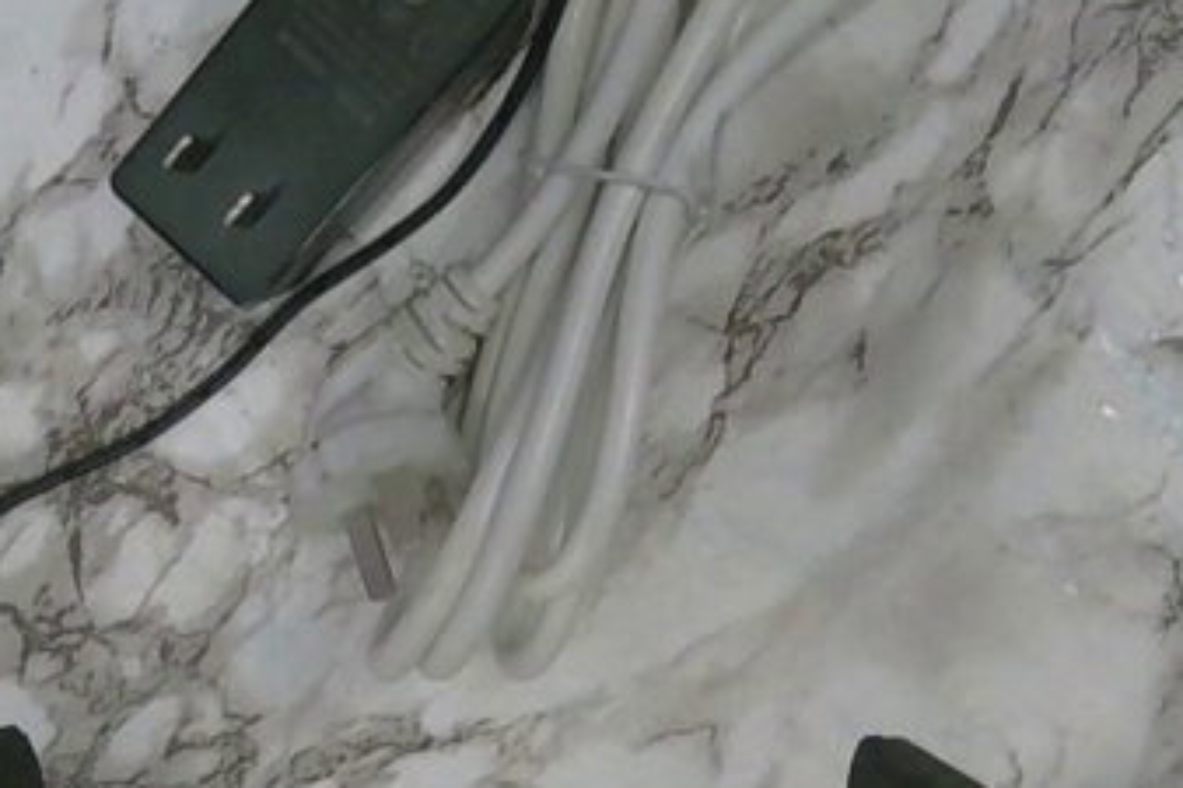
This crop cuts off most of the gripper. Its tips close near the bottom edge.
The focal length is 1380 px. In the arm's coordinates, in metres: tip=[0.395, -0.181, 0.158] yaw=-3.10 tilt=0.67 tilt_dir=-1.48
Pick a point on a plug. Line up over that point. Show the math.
Plug: at (400, 1)
Spot straight below the gripper: (482, 596)
Gap right in the image: about -0.013 m
Gap up in the image: about 0.098 m
Image right, in the arm's axes = (cos(yaw), sin(yaw)) = (cos(-3.10), sin(-3.10)) = (-0.999, -0.042)
Image up, in the arm's axes = (-sin(yaw), cos(yaw)) = (0.042, -0.999)
Move = gap right * image right + gap up * image up = -0.013 * (-0.999, -0.042) + 0.098 * (0.042, -0.999) = (0.017, -0.097) m
New position = tip + move = (0.395, -0.181) + (0.017, -0.097) = (0.412, -0.278) m
Length of the move = sqrt(0.017^2 + (-0.097)^2) = 0.098 m
Already lined up (within 0.02 m)? 0.098 >= 0.02, so no
